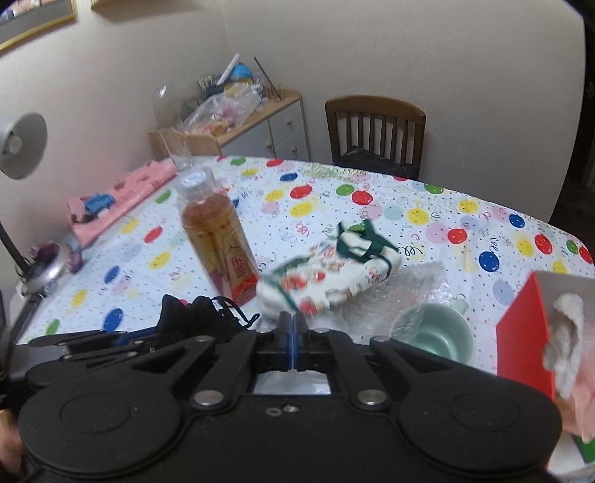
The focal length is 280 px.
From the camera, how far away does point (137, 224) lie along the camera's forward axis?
0.597 meters

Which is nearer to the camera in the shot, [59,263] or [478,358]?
[478,358]

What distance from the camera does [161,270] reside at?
0.464m

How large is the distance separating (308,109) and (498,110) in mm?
875

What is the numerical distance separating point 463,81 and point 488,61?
0.155 metres

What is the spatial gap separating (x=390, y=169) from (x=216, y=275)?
3.065 ft

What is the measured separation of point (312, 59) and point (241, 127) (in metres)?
0.515

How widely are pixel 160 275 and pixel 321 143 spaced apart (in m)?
1.102

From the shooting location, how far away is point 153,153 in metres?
0.930

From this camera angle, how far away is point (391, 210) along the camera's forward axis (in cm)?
48.4

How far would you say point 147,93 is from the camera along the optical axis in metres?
0.821

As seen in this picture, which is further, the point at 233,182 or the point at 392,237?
the point at 233,182

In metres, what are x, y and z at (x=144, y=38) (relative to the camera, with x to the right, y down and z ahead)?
(-0.565, -0.822, 0.698)

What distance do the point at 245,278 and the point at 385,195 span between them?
32.6cm

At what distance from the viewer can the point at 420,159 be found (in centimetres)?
101.6

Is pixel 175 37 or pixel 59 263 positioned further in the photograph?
pixel 175 37

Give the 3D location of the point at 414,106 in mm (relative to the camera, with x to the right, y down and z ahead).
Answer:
(481, -578, 898)

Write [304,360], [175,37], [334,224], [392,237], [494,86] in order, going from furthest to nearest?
[175,37], [494,86], [334,224], [392,237], [304,360]

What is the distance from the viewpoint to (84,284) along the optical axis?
0.472m

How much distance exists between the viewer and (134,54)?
69.7cm

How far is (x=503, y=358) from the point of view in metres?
0.239

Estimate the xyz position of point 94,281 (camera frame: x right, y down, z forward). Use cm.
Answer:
(-41.7, 5.7, 47.4)

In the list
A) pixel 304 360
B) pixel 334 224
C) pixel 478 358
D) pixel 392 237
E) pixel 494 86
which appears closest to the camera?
pixel 304 360
